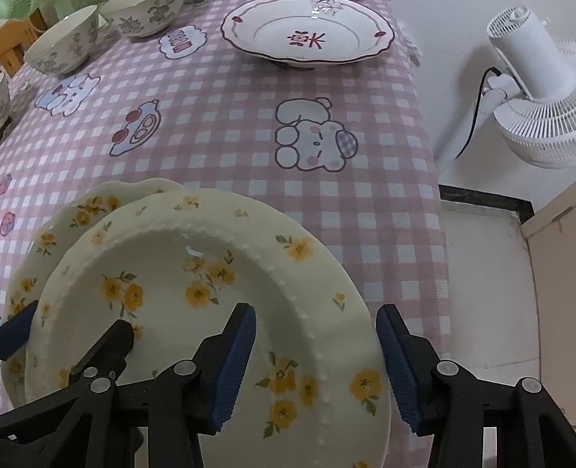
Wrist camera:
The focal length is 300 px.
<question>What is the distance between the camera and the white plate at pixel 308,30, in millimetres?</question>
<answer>around 277 millimetres</answer>
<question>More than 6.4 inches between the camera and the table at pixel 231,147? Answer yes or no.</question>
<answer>yes</answer>
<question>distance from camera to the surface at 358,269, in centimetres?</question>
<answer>around 17.5 centimetres</answer>
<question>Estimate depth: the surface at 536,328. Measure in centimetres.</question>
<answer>around 79.1 centimetres</answer>
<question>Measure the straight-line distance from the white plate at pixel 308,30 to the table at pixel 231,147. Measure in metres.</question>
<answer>around 0.188 metres</answer>
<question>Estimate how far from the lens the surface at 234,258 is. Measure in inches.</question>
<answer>around 5.1 inches</answer>
